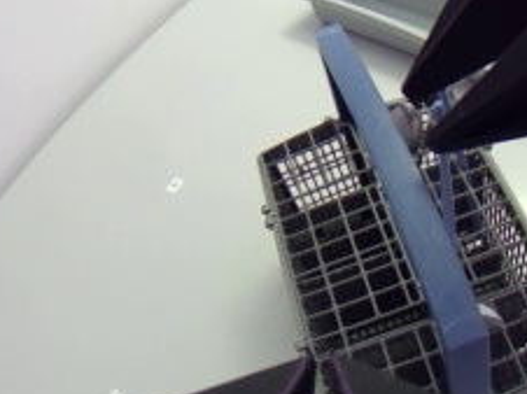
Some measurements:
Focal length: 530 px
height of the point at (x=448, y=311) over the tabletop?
Around 208 mm.
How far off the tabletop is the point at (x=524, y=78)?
Around 267 mm.
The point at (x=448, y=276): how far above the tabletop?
Around 211 mm.
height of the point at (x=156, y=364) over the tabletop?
Around 0 mm.
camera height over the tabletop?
Around 392 mm.
